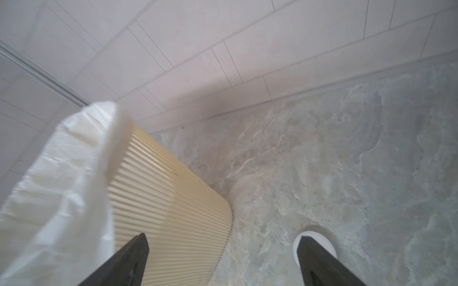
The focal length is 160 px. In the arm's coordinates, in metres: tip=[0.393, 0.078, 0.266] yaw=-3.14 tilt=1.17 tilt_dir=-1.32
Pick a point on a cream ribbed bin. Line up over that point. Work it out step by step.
Cream ribbed bin: pixel (164, 204)
Going straight down, the gripper lands at: (297, 267)
Error right in the picture ≈ -0.119 m
Error up in the picture ≈ 0.058 m
Picture right, in the arm's axes = (cos(yaw), sin(yaw)) = (cos(-3.14), sin(-3.14)) = (-1.000, -0.002)
Picture up, in the arm's axes = (-sin(yaw), cos(yaw)) = (0.002, -1.000)
Move = error right × picture right + error up × picture up = -0.119 × (-1.000, -0.002) + 0.058 × (0.002, -1.000) = (0.119, -0.058) m
Target = tip + move = (0.393, 0.078) + (0.119, -0.058) = (0.512, 0.020) m
Distance to move = √(0.119² + (-0.058)²) = 0.132 m
Lined up already (within 0.02 m)? 0.132 ≥ 0.02, so no
